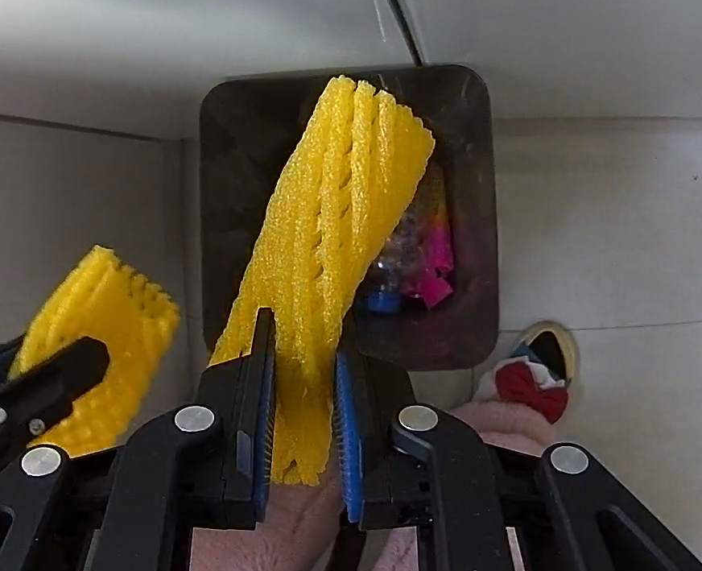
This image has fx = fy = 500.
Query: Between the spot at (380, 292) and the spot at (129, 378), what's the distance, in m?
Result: It comes to 0.316 metres.
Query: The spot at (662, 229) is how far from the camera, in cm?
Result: 57.2 centimetres from the camera.
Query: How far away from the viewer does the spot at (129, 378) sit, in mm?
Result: 155 millimetres or so.
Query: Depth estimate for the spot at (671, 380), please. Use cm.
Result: 60.6 centimetres or so.
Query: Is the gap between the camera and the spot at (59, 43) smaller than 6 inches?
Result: No.
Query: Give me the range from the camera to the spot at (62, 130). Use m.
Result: Approximately 0.427 metres.
